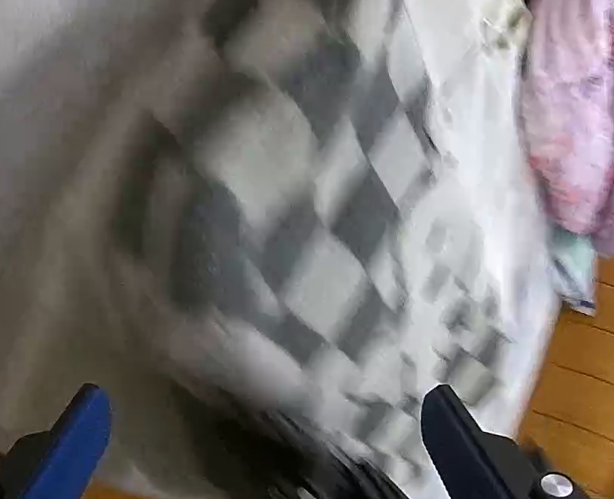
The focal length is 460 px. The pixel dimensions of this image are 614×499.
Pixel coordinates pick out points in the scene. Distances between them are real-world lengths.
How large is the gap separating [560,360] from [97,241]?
159.6 cm

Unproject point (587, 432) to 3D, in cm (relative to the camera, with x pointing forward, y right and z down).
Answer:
(124.3, 94.5, 58.1)

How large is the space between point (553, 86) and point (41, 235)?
2.875 ft

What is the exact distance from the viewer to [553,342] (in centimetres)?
144.0

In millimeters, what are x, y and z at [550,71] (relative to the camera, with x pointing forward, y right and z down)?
(741, 463, -335)

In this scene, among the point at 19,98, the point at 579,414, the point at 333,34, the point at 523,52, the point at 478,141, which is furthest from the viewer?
the point at 579,414

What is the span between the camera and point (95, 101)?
0.626 ft

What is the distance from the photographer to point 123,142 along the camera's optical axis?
19.2 centimetres

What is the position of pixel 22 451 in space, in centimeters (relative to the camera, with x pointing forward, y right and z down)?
(7.5, -5.7, 4.1)

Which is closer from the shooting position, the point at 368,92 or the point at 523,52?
the point at 368,92

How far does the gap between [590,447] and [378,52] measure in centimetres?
153.2

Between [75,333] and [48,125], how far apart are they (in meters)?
0.100

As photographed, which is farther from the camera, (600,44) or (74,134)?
(600,44)

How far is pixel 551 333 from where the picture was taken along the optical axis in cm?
145.8

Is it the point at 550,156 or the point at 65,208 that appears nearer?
the point at 65,208

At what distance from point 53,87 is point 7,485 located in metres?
0.169

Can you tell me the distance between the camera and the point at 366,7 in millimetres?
196

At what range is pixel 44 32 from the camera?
162mm

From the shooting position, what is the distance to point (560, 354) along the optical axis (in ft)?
4.617

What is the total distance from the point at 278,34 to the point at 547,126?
0.769 metres

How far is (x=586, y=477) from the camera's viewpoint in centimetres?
116.6

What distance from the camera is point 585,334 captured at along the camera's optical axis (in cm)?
141.0

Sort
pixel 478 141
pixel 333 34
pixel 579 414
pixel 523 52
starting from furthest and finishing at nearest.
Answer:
pixel 579 414, pixel 523 52, pixel 478 141, pixel 333 34
